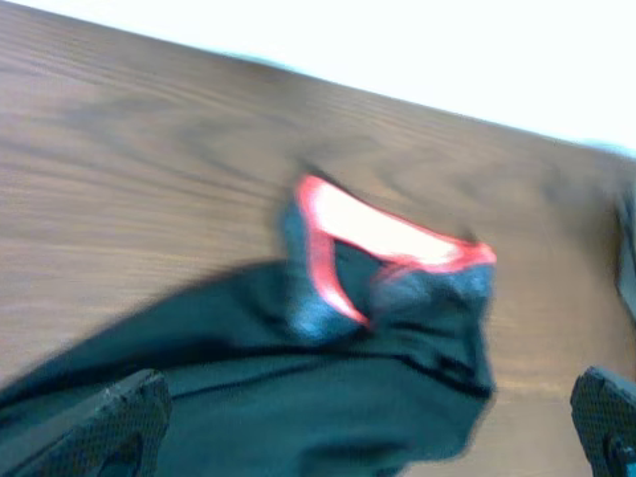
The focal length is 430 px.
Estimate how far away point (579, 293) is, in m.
0.556
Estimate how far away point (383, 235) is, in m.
0.459
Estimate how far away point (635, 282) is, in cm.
57.5
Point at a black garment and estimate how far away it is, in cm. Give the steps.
Location: (365, 404)
Endpoints: (37, 369), (488, 369)
Span in the image = 488 − 37 = 451 px
True span ≈ 40.4 cm
Depth = focal length × true span ÷ span in the image = 430 × 40.4 ÷ 451 = 38.5 cm
